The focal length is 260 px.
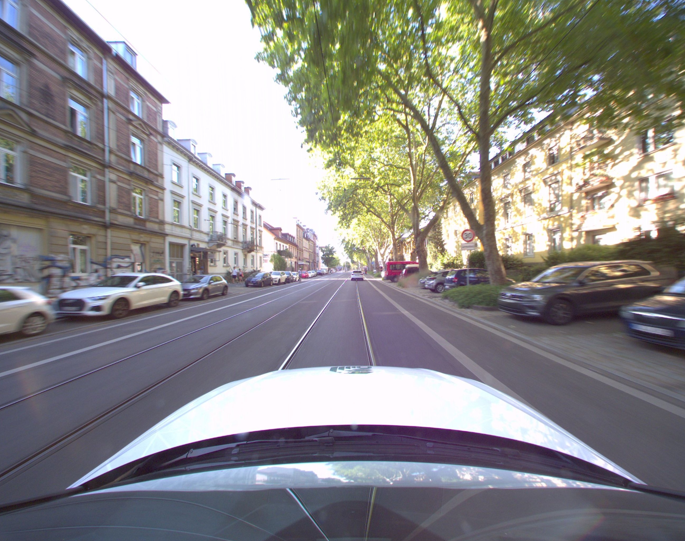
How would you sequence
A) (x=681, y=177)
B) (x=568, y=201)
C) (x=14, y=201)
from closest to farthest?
1. (x=14, y=201)
2. (x=681, y=177)
3. (x=568, y=201)

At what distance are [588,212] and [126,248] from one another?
102 feet

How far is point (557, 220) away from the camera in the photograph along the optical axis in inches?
819

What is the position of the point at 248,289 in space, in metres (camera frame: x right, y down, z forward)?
(-8.17, 1.65, 22.59)

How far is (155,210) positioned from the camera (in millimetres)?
19825

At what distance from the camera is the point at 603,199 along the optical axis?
16742 mm

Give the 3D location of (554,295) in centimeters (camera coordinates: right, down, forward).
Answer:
(572, 66, 681)

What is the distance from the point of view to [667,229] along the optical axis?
10501mm

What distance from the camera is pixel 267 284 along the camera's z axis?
26.8 m

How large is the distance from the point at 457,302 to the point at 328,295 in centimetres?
719

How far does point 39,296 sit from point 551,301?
47.0 ft

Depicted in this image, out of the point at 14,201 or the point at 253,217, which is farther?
the point at 253,217

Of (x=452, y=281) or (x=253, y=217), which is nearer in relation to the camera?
(x=452, y=281)

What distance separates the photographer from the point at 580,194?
18.6m

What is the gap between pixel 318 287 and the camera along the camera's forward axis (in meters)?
22.9

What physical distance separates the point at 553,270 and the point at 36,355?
13157mm

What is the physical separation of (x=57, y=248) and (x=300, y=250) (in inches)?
2560

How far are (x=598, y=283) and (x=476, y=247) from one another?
4550mm

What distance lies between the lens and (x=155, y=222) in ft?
64.8

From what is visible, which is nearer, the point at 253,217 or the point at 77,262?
the point at 77,262

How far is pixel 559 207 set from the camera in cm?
2083

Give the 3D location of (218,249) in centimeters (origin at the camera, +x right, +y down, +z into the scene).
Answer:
(-1416, -233, 2955)

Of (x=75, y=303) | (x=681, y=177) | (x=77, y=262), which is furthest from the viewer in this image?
(x=77, y=262)
